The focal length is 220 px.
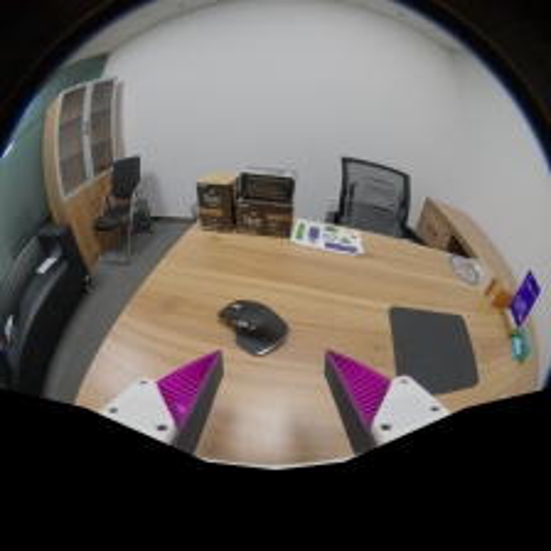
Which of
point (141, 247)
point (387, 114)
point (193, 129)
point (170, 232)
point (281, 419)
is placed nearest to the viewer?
point (281, 419)

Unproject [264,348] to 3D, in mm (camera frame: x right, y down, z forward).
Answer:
(-18, 116, 327)

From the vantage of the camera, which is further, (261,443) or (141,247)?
(141,247)

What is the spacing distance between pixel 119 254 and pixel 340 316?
203.6cm

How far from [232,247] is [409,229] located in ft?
3.35

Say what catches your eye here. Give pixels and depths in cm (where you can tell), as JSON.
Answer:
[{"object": "green-and-white box", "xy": [325, 237], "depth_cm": 59.8}, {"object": "dark grey mouse mat", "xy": [434, 352], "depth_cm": 32.0}, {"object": "colourful box", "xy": [525, 293]}, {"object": "wooden cabinet", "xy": [87, 136]}, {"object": "dark grey computer mouse", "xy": [254, 323], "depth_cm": 32.3}, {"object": "light wooden table", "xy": [321, 284], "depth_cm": 45.6}]

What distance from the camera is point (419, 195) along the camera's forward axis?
56.33 inches

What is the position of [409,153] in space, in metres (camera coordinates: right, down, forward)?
(1.052, -0.952, 1.238)

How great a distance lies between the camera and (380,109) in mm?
1073

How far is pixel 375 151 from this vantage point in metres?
1.32

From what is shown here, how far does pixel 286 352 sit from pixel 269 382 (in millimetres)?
59

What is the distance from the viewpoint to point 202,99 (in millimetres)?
1225

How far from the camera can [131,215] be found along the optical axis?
57.39 inches

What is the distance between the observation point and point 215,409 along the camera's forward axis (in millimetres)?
252

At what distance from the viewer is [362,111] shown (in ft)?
3.71

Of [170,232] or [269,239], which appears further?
[170,232]

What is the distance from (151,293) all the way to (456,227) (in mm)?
1360

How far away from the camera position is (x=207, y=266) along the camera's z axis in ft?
1.56
